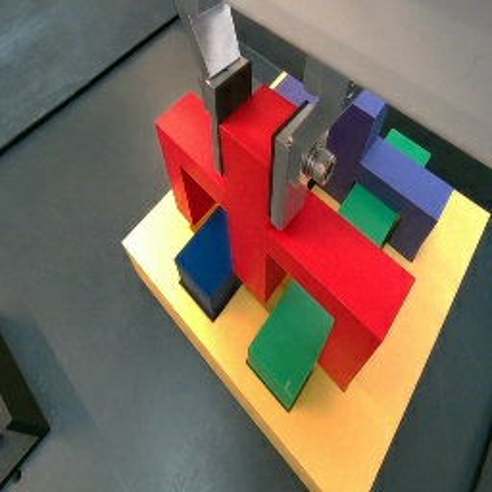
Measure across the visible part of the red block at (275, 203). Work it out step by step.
Real size: about 15.7 cm
Edges: (183, 98), (387, 330)
Size in pixels = sqrt((387 - 183)^2 + (330 - 98)^2) = 309 px
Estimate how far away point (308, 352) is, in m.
0.192
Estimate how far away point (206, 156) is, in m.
0.175
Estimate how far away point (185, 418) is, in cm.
25.5
